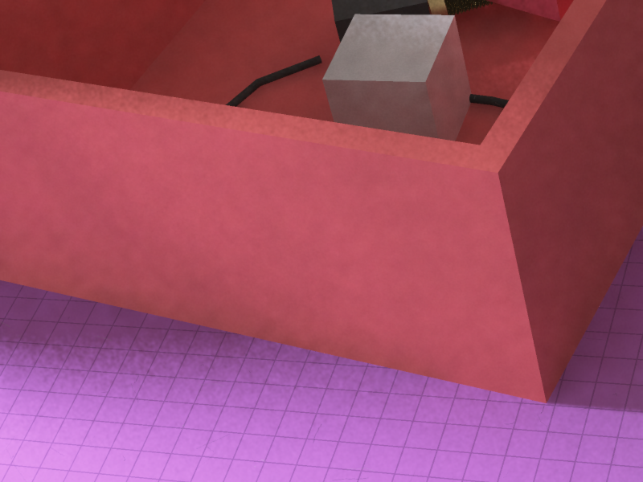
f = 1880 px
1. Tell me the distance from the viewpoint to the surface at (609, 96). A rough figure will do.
741 millimetres
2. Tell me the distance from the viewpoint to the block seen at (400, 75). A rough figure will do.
829 millimetres
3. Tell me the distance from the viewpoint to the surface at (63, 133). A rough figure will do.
766 millimetres
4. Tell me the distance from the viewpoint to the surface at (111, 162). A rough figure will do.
764 millimetres
